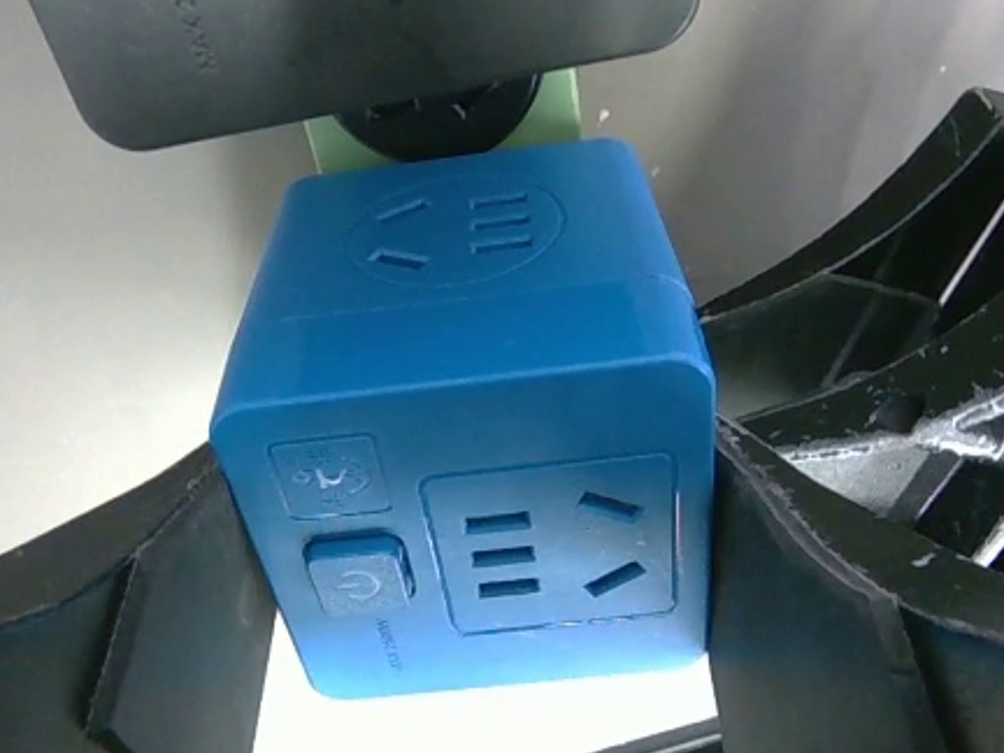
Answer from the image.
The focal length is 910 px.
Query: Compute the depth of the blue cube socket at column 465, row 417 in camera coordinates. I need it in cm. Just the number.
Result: 10.6
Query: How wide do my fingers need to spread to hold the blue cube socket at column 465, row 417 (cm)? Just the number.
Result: 5.9
